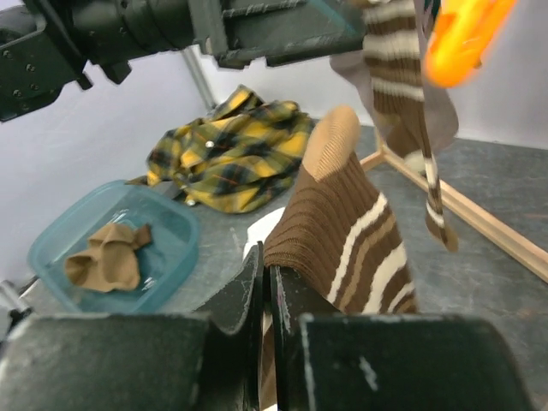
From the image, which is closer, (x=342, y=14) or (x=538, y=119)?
(x=342, y=14)

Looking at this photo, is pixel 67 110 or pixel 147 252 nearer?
pixel 147 252

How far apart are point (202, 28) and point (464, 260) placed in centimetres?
48.2

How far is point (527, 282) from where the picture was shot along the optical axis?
1.487 feet

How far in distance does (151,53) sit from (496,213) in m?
0.551

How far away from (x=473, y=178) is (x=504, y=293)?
0.736ft

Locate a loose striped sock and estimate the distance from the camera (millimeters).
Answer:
(342, 223), 149 millimeters

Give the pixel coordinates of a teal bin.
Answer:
(163, 218)

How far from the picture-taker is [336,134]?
0.508 feet

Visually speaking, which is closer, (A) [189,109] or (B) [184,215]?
(B) [184,215]

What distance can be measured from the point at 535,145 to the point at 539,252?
0.912ft

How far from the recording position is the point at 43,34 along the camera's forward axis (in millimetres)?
217

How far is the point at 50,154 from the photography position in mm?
758

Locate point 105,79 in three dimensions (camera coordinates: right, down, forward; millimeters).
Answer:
(-409, -311, 812)

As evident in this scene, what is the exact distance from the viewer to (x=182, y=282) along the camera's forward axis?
0.605 m

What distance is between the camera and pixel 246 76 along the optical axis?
3.045 ft

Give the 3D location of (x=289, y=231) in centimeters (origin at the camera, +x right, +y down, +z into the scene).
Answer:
(0.7, 1.0, 13.3)

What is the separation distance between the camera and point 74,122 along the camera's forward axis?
782 mm

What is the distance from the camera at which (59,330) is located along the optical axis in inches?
1.31
